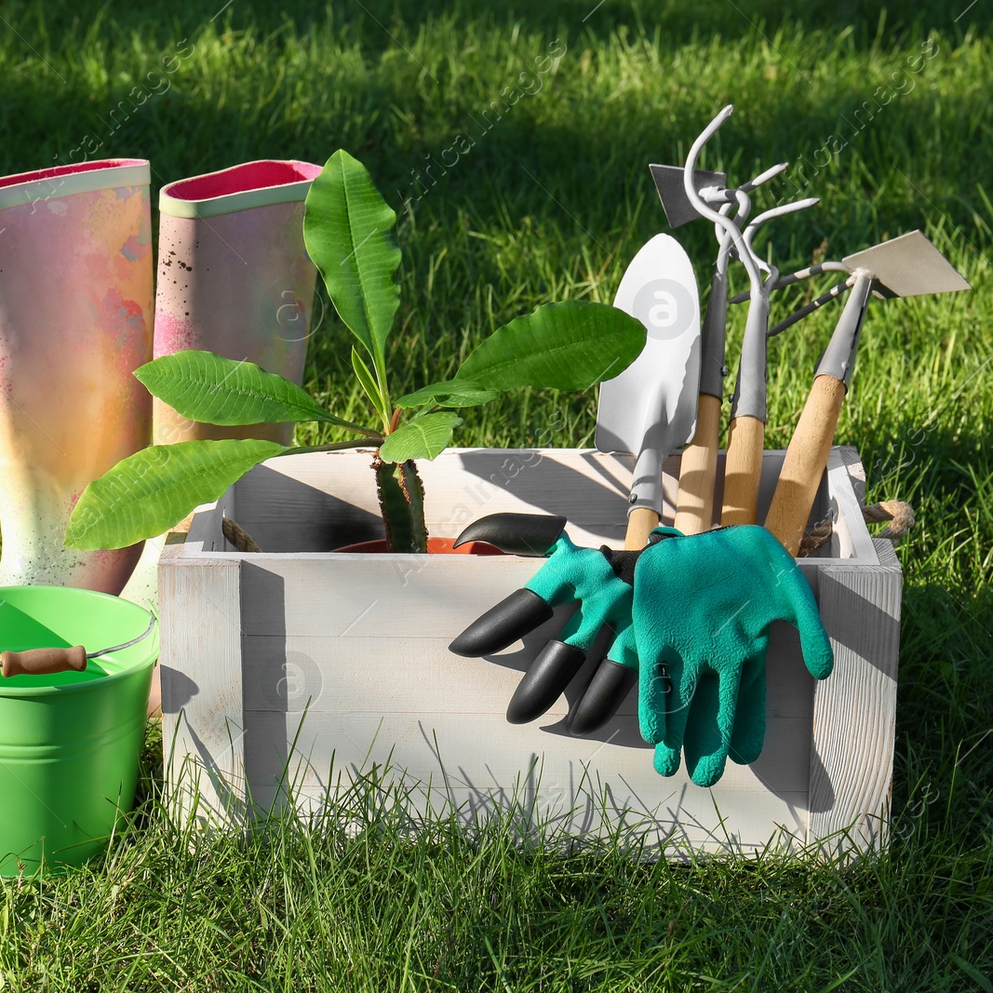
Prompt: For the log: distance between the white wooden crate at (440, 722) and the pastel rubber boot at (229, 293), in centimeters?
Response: That's roughly 32.7 centimeters.

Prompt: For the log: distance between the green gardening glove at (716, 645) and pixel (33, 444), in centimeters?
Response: That's roughly 49.4 centimeters.

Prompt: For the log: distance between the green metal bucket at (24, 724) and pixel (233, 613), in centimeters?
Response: That's roughly 14.0 centimeters.

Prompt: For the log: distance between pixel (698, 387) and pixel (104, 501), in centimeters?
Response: That's roughly 38.5 centimeters.

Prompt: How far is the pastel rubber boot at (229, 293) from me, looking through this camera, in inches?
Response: The pastel rubber boot at (229, 293) sits about 50.1 inches away.

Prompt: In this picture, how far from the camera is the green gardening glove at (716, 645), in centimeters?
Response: I'd estimate 110.3 centimeters.

